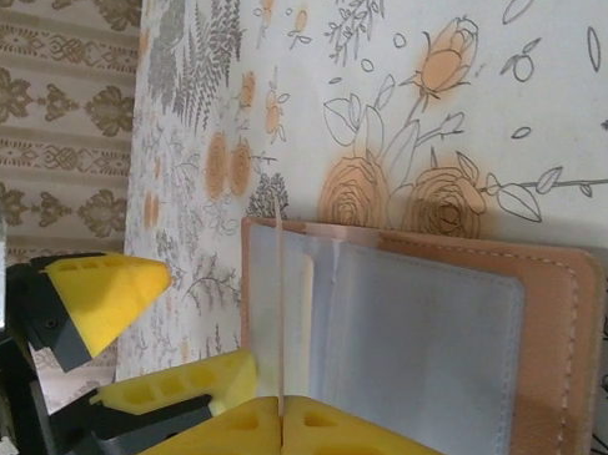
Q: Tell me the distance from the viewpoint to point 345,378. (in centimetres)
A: 15.1
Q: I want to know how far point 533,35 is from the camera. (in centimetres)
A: 10.3
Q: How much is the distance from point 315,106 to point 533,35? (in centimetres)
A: 9.2
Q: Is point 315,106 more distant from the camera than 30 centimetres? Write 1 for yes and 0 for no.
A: 0
